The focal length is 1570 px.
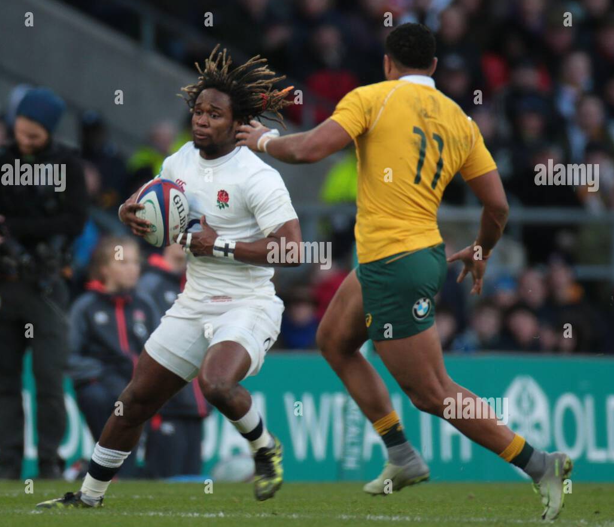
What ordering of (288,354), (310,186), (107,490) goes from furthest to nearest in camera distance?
(310,186)
(288,354)
(107,490)

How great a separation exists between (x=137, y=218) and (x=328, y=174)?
1050cm

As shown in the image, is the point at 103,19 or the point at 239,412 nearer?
the point at 239,412

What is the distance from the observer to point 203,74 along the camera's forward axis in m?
8.63

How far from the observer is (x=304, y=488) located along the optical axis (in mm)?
10717

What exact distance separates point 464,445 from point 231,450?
6.56ft

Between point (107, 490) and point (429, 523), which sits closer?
point (429, 523)

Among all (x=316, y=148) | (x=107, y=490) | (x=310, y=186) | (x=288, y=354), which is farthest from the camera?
(x=310, y=186)

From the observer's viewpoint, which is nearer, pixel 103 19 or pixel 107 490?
pixel 107 490

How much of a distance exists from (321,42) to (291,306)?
170 inches

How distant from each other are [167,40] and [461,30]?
11.5 ft

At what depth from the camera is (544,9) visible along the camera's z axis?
65.0 feet

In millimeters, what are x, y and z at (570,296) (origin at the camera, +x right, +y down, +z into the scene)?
(2623, 325, 15628)

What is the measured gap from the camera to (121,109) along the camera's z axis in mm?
18105

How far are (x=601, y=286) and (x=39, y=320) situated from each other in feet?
23.6

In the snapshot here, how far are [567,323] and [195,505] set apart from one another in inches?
279

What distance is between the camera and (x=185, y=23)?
717 inches

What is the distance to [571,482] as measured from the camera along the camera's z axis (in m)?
12.5

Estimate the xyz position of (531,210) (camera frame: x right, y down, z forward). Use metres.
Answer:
(2.37, -0.56, 16.50)

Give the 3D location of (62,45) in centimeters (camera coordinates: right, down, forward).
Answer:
(-278, -248, 1784)

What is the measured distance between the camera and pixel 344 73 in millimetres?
18248

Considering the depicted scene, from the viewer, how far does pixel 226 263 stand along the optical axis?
328 inches

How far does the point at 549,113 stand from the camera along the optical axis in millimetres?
17785
